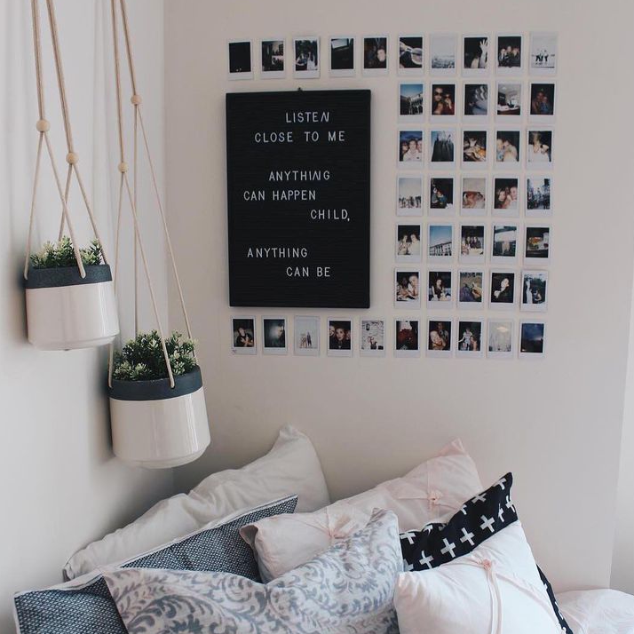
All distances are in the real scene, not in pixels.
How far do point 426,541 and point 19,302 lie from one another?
92 cm

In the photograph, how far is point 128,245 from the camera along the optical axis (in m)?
1.46

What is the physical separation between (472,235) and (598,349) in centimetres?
43

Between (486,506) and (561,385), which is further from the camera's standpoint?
(561,385)

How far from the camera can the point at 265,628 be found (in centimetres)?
100

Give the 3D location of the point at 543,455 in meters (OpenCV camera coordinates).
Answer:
(0.59, 0.36, 1.63)

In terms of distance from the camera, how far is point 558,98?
1527mm

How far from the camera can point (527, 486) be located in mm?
1636

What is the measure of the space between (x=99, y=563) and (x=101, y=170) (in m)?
0.78

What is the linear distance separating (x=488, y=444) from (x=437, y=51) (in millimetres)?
1003

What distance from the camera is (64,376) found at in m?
1.17

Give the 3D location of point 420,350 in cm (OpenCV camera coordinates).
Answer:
(27, 9, 163)

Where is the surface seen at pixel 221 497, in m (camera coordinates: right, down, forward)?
(-0.22, 0.42, 1.47)

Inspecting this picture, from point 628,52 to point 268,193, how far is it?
0.93 meters

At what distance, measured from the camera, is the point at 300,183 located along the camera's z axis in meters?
1.60

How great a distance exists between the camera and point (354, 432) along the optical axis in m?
1.68

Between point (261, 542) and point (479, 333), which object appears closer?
point (261, 542)

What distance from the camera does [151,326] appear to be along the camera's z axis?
1593 mm

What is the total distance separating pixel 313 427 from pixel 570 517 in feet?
2.33

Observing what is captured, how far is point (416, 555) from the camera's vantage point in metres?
1.29
